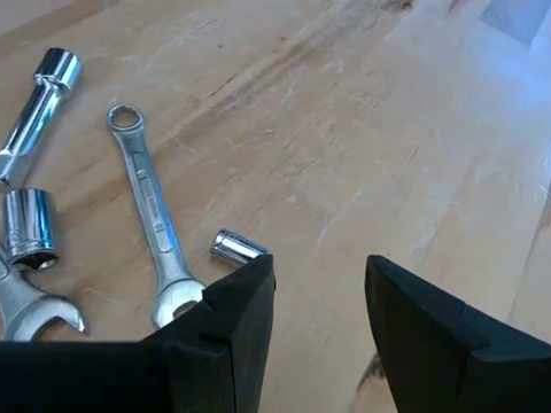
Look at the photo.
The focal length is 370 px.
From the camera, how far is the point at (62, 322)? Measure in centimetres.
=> 12.9 centimetres
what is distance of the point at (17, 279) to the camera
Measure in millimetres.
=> 131 millimetres
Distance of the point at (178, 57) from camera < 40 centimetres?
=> Yes
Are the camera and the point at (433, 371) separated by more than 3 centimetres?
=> Yes
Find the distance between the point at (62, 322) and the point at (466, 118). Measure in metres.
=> 0.235 metres
